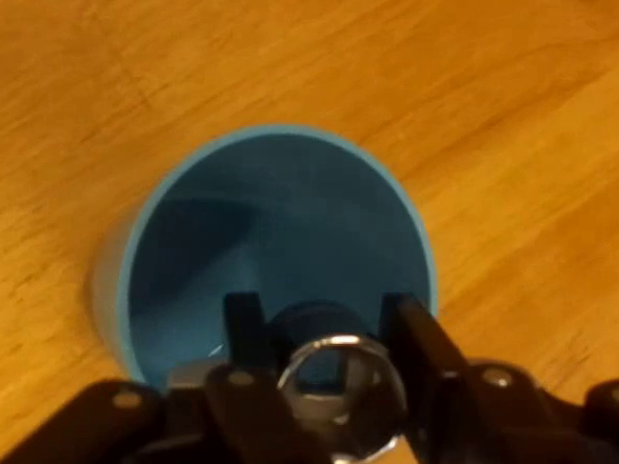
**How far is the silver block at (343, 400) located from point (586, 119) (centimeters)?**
~19.6 centimeters.

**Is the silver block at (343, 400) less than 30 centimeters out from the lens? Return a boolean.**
True

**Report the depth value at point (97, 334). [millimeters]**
~225 millimeters.

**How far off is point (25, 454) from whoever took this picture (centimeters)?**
~9.9 centimeters.

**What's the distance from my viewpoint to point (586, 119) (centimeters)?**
~31.1 centimeters.

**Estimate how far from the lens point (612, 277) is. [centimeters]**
~31.4 centimeters.

